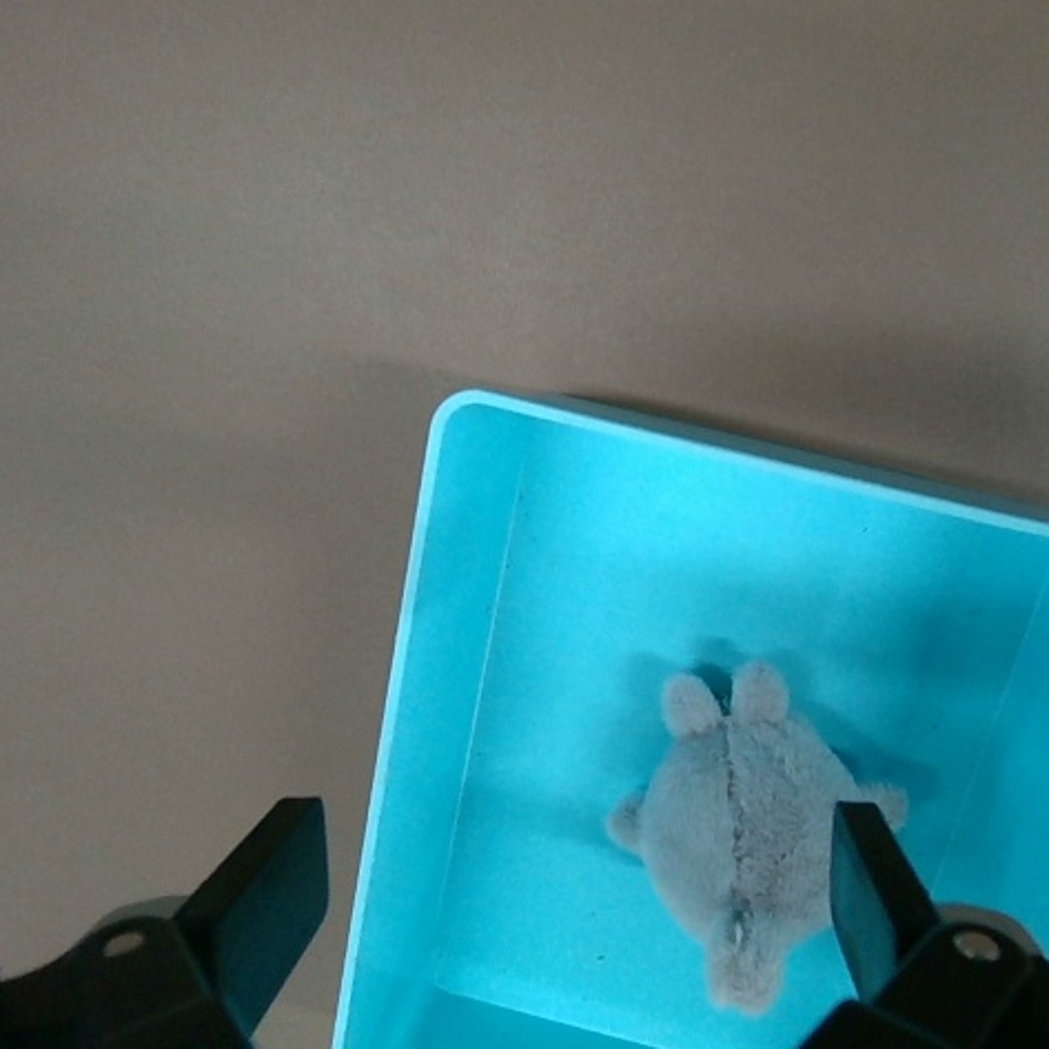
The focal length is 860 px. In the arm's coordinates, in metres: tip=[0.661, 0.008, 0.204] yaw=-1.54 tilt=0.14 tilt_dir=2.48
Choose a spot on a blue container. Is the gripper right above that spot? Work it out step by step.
Blue container: pixel (996, 662)
Going straight down, the gripper lands at: (650, 581)
Offset right in the image ≈ 0.144 m
Offset up in the image ≈ -0.035 m
Image right, in the arm's axes = (cos(yaw), sin(yaw)) = (cos(-1.54), sin(-1.54)) = (0.031, -1.000)
Image up, in the arm's axes = (-sin(yaw), cos(yaw)) = (1.000, 0.031)
Move = offset right * image right + offset up * image up = 0.144 * (0.031, -1.000) + (-0.035) * (1.000, 0.031) = (-0.031, -0.145) m
Target = tip + move = (0.661, 0.008) + (-0.031, -0.145) = (0.630, -0.137) m
Length of the move = sqrt((-0.031)^2 + (-0.145)^2) = 0.148 m
Lined up (within 0.02 m)? 0.148 >= 0.02, so no
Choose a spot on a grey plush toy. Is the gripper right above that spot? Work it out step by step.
Grey plush toy: pixel (730, 826)
Going straight down, the gripper lands at: (650, 581)
Offset right in the image ≈ 0.032 m
Offset up in the image ≈ -0.084 m
Image right, in the arm's axes = (cos(yaw), sin(yaw)) = (cos(-1.54), sin(-1.54)) = (0.031, -1.000)
Image up, in the arm's axes = (-sin(yaw), cos(yaw)) = (1.000, 0.031)
Move = offset right * image right + offset up * image up = 0.032 * (0.031, -1.000) + (-0.084) * (1.000, 0.031) = (-0.083, -0.035) m
Target = tip + move = (0.661, 0.008) + (-0.083, -0.035) = (0.578, -0.027) m
Length of the move = sqrt((-0.083)^2 + (-0.035)^2) = 0.090 m
Lined up (within 0.02 m)? 0.090 >= 0.02, so no
